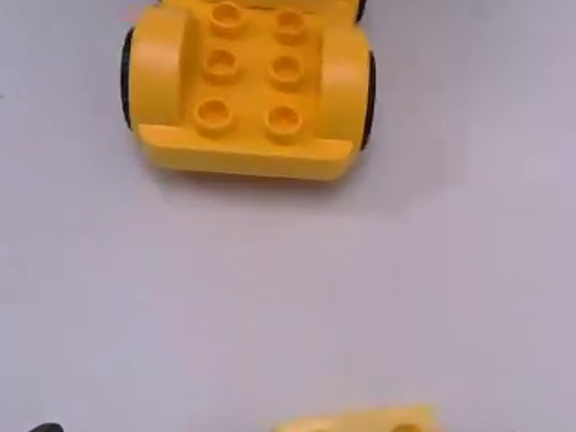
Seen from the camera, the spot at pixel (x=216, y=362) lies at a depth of 13.3 centimetres.
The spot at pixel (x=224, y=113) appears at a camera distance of 14.2 centimetres.
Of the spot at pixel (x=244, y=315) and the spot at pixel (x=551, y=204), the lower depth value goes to the spot at pixel (x=244, y=315).
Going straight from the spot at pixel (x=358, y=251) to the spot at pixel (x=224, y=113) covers 4.8 centimetres.
